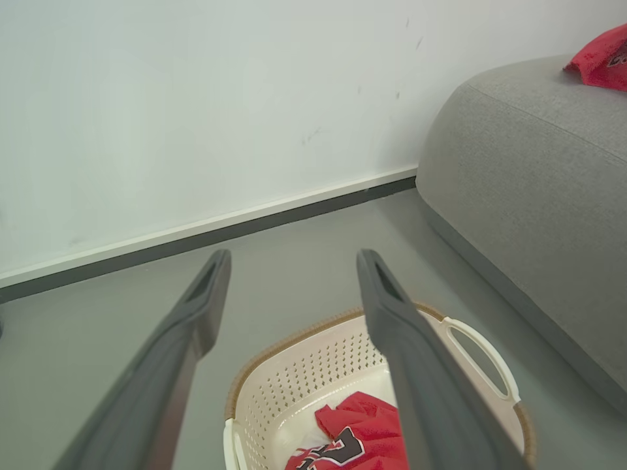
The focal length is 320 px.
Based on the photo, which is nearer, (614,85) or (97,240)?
(614,85)

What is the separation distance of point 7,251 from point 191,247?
331 millimetres

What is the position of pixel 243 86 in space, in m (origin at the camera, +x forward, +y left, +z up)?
(0.528, 0.117, 0.249)

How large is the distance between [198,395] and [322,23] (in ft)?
2.06

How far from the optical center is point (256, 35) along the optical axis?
0.49 meters

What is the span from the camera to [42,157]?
0.46 meters

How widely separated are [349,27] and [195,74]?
0.27 meters

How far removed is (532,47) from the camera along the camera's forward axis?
0.72m

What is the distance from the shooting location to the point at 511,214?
0.47m

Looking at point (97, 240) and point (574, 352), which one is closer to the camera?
point (574, 352)

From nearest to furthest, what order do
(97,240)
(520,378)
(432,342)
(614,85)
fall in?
(432,342) → (614,85) → (520,378) → (97,240)

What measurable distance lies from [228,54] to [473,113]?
0.39m

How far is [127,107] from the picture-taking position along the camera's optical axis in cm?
47.5

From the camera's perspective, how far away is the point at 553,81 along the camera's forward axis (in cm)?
46.7

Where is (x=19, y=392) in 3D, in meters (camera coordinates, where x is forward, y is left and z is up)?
(0.451, 0.476, -0.256)

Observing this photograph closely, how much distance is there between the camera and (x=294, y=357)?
402mm

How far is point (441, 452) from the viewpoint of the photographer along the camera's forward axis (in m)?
0.06
